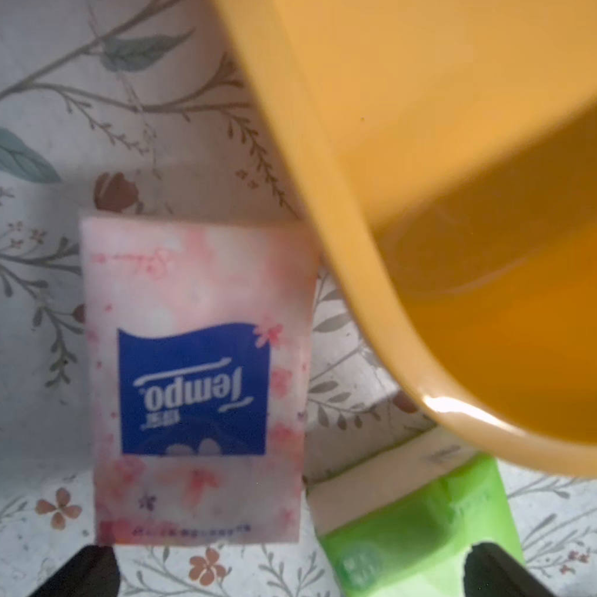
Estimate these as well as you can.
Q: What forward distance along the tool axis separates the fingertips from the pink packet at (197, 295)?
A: 1.6 cm
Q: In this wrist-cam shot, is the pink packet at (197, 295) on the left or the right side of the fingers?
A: Left
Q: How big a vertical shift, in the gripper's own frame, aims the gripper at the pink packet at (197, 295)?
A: 5.8 cm up
